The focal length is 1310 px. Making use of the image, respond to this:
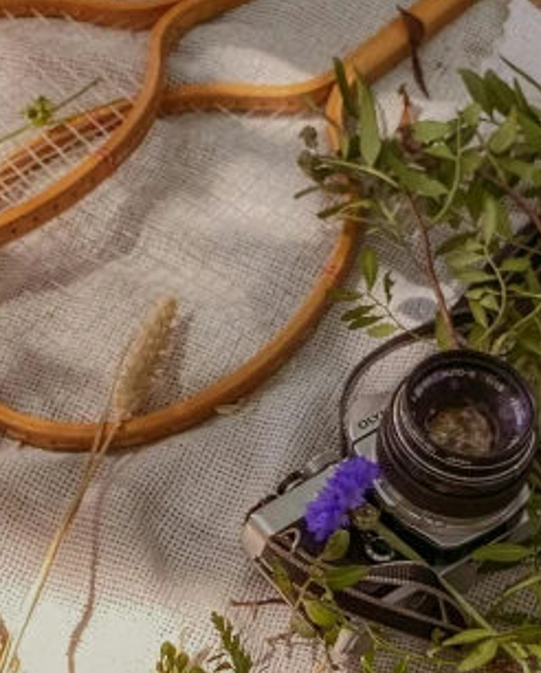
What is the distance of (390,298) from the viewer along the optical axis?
92 cm

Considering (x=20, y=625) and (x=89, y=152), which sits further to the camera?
(x=89, y=152)

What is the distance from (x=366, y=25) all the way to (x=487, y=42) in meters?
0.10

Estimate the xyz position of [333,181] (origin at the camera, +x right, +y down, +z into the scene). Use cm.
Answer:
(4, -11, 95)

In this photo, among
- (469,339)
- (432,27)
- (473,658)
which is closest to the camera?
(473,658)

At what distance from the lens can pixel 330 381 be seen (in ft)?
3.02

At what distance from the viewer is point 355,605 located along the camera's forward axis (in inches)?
31.0

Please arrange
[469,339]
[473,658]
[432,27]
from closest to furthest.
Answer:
[473,658], [469,339], [432,27]

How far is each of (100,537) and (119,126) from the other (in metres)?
0.29

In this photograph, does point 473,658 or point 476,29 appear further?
point 476,29

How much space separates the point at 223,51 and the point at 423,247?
24cm

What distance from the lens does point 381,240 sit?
0.97 metres

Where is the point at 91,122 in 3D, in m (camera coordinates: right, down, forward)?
(-0.13, -0.15, 0.95)

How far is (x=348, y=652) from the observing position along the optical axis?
81 centimetres

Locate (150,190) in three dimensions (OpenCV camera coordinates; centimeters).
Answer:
(-9, -11, 97)

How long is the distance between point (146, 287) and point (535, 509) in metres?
0.33

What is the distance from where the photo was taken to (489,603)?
0.83 metres

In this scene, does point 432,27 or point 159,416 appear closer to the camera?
point 159,416

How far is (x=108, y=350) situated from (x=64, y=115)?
0.58ft

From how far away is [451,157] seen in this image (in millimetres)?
903

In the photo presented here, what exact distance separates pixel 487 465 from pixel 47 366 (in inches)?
13.4

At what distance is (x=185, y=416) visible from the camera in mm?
873

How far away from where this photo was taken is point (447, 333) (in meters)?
0.86
